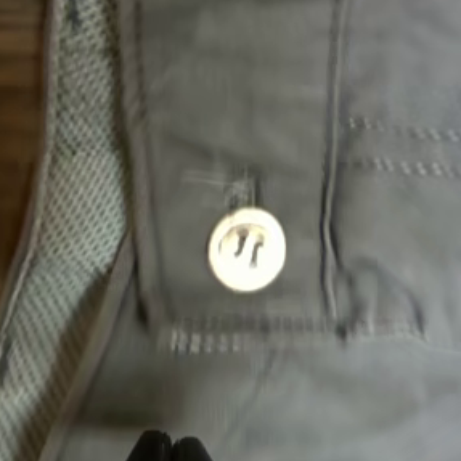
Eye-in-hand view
width check, the pale round button vs 3 centimeters: is it wider
True or false? Answer: False.
How far from the camera would you say the pale round button is? Measure in cm. Answer: 11.0 centimeters.
Depth to the grey cloth at pixel (426, 397), please. Measure in cm. Answer: 12.6 centimeters.
How far from the grey cloth at pixel (426, 397) is the pale round button at pixel (248, 238)? Measure in cm. Answer: 6.1 centimeters.
